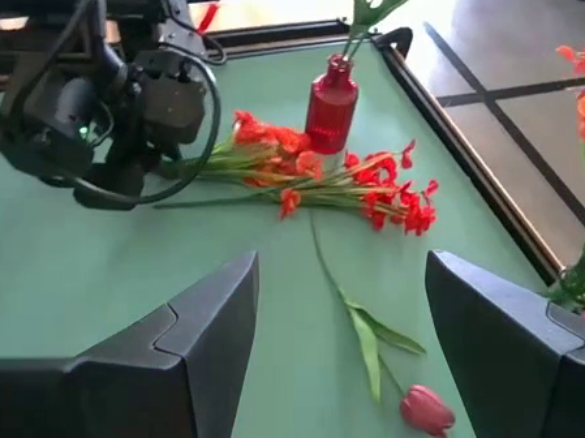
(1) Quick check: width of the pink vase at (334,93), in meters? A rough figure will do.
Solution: The pink vase at (334,93): about 0.05 m.
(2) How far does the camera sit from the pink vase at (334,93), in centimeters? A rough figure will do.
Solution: It's about 51 cm away.
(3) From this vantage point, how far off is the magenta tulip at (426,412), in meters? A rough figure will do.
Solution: I'd estimate 0.37 m.
